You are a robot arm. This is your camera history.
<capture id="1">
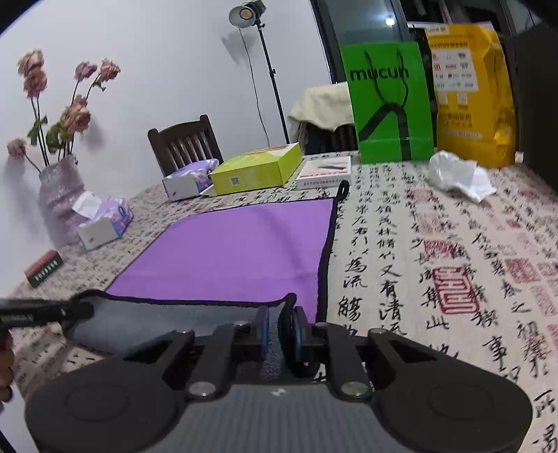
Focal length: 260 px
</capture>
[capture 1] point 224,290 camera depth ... 23 cm
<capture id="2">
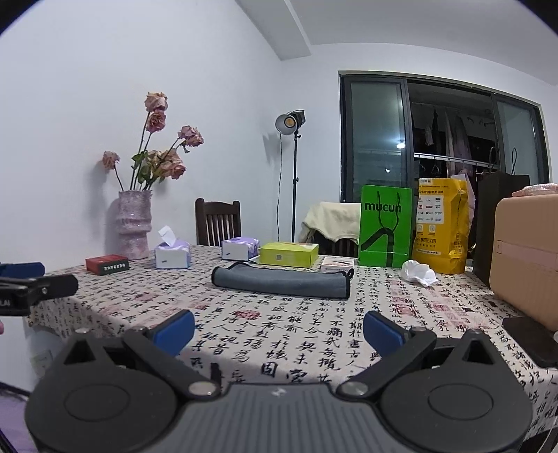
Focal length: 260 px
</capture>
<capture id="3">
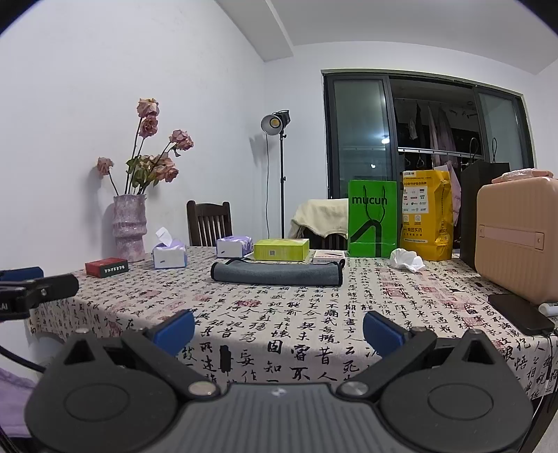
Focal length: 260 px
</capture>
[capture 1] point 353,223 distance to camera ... 30 cm
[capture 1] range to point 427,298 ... 17 cm
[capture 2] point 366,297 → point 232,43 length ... 181 cm
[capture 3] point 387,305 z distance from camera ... 40 cm
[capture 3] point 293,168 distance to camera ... 227 cm
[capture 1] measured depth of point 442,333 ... 14 cm
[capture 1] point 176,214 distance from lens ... 50 cm
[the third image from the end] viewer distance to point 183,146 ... 107 cm
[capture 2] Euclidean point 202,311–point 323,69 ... 255 cm
